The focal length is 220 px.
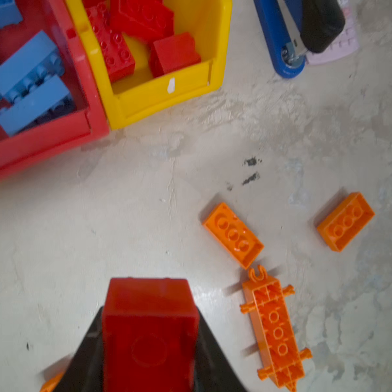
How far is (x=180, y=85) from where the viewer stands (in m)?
0.20

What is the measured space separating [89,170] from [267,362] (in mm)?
260

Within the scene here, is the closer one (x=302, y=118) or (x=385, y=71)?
(x=302, y=118)

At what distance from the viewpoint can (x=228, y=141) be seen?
26.2 centimetres

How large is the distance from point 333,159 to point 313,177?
3.4 centimetres

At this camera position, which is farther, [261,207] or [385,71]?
[385,71]

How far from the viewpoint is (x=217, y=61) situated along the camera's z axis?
20.6cm

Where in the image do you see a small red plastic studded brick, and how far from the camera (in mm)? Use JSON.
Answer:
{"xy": [149, 326], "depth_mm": 70}

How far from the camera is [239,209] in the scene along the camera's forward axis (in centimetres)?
26.5

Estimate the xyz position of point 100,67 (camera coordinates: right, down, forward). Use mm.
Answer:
(-69, -88, 147)

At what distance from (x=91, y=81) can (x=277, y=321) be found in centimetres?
27.6

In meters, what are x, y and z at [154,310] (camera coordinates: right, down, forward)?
(-0.014, 0.035, 0.071)

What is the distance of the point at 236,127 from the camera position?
0.27 m

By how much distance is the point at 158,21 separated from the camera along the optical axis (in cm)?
20.7

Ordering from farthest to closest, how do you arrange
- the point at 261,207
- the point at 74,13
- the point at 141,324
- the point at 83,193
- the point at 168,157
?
1. the point at 261,207
2. the point at 168,157
3. the point at 83,193
4. the point at 74,13
5. the point at 141,324

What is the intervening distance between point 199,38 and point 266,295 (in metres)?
0.25

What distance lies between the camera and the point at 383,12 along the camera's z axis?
34.1 centimetres

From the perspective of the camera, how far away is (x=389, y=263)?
1.087ft
